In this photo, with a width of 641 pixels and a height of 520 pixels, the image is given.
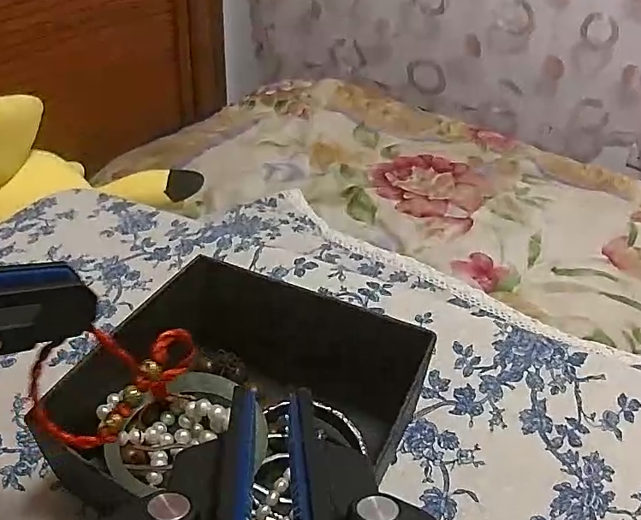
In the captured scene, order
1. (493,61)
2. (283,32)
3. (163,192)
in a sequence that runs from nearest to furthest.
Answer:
(163,192), (493,61), (283,32)

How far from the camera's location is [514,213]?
100.7cm

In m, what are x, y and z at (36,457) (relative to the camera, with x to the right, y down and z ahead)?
(-0.140, 0.099, 0.222)

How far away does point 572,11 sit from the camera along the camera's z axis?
1.587 m

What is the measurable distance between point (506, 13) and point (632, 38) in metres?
0.484

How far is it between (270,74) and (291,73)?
104mm

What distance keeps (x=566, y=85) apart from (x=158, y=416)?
1.949m

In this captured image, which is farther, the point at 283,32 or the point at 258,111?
the point at 283,32

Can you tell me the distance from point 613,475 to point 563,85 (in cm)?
185.6

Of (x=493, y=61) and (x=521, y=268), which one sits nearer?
(x=521, y=268)

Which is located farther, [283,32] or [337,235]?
[283,32]

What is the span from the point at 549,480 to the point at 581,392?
0.220 ft

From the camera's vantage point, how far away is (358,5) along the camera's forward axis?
6.296 ft

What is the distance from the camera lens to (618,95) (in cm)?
165.9

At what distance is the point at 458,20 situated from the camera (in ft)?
5.888

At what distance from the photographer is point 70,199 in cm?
43.1

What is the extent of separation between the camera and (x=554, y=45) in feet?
5.525

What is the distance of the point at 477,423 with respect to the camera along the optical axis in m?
0.257

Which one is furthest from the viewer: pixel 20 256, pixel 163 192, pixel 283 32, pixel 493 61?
pixel 283 32

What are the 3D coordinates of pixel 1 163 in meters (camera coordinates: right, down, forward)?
(-0.396, -0.125, 0.566)

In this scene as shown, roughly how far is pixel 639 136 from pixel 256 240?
1875 millimetres

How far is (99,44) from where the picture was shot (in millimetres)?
981

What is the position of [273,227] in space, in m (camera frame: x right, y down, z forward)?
(-0.069, -0.049, 0.777)
